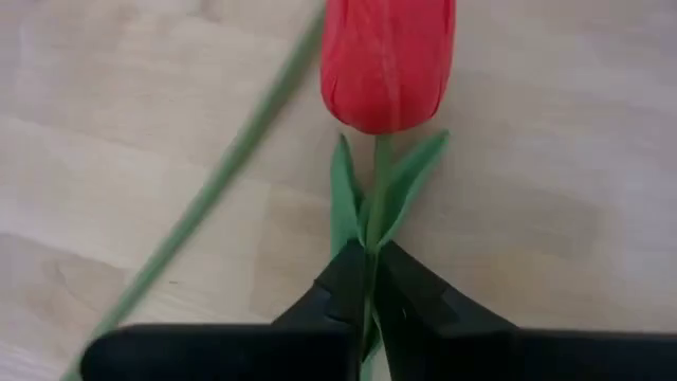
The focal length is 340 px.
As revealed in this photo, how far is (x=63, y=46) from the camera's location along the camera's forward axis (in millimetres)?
123

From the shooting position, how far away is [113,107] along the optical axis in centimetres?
12.3

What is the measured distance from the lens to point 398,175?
10.7cm

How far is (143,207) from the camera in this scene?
0.13 metres

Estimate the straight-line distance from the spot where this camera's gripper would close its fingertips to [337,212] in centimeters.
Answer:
1.6

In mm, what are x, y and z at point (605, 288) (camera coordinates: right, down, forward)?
(83, 30, 105)

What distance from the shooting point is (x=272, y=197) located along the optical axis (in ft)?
0.39

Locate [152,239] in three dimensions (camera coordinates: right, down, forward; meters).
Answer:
(-0.070, 0.018, 0.127)

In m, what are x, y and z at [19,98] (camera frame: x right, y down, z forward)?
(-0.122, -0.036, 0.129)

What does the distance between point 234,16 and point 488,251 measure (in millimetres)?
113

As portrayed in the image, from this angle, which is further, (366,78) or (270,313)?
(270,313)

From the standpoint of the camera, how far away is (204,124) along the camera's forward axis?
11.9 cm

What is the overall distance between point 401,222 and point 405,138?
0.090 feet

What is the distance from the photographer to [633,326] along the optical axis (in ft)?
0.34

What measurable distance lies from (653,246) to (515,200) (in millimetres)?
42

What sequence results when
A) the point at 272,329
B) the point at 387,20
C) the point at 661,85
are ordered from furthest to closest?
1. the point at 661,85
2. the point at 387,20
3. the point at 272,329

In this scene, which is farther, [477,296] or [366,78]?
[477,296]

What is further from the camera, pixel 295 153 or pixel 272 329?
pixel 295 153

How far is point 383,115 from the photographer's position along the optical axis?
0.08 m

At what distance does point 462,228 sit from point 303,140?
0.06 meters

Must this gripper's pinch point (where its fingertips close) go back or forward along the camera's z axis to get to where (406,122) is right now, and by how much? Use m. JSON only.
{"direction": "back", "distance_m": 0.023}

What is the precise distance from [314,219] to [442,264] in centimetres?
4.5

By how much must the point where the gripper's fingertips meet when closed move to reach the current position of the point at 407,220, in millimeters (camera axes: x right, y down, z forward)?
(12, -9, 3)

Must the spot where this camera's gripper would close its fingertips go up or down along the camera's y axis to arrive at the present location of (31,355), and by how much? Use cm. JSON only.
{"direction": "down", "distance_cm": 5.0}

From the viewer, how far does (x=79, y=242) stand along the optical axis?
133mm

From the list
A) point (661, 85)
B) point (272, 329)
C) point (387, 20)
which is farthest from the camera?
point (661, 85)

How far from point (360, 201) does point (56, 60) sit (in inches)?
4.85
